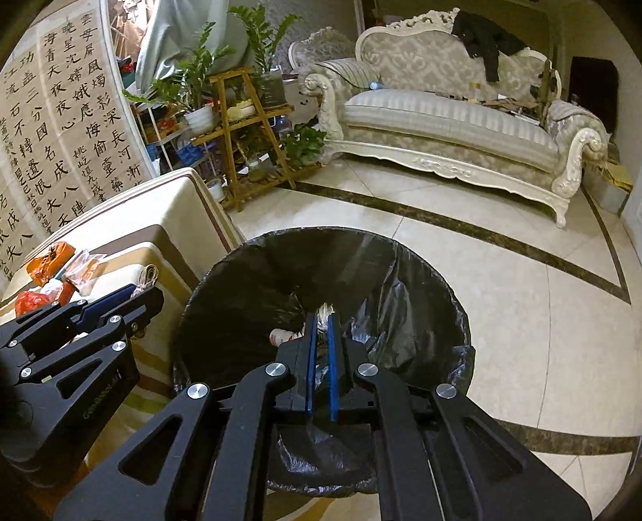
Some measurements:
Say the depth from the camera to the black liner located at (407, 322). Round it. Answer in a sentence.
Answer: That's 24 centimetres.
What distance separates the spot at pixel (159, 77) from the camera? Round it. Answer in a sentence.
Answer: That's 80 centimetres.
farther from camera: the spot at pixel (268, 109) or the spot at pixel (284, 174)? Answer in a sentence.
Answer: The spot at pixel (284, 174) is further.
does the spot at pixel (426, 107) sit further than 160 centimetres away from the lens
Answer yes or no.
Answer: No
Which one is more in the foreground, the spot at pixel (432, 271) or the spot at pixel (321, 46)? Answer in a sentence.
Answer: The spot at pixel (432, 271) is the nearer one.
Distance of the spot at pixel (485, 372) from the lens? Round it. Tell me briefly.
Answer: Roughly 60 centimetres.
